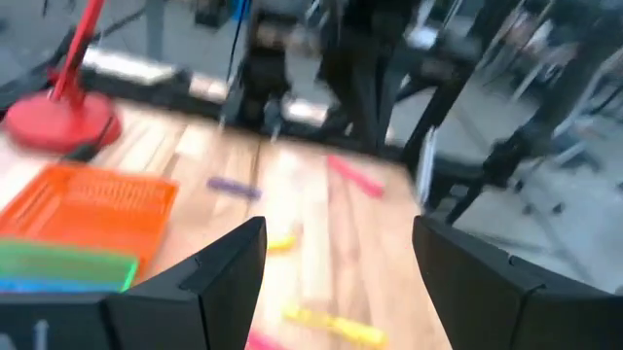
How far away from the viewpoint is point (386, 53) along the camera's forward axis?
0.230 meters

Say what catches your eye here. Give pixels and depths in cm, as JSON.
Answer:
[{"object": "orange bin", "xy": [92, 210], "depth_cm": 40.8}, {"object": "purple marker", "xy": [234, 188], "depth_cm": 51.3}, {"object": "green bin", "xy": [58, 264], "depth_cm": 30.4}, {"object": "yellow marker", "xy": [329, 326], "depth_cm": 38.6}]

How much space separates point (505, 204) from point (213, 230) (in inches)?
100.99

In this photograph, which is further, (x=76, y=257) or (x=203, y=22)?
(x=203, y=22)

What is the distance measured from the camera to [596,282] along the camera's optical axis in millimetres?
2014

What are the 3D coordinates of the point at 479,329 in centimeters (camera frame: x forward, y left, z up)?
(7.2, -3.8, -3.5)

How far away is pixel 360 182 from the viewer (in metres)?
0.632

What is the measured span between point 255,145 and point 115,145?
23.8 cm

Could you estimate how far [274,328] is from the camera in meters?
0.368

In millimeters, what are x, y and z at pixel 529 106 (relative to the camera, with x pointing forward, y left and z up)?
(4266, -2937, 977)

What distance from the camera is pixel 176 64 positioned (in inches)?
97.37

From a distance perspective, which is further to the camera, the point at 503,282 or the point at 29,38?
the point at 29,38

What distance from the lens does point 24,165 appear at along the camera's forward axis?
434 mm

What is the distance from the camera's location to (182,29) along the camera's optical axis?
302.7 cm

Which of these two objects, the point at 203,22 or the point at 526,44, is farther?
the point at 526,44

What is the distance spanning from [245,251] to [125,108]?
0.631 m

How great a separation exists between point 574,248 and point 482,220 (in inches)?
29.14

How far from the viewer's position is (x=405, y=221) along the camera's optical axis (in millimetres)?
588
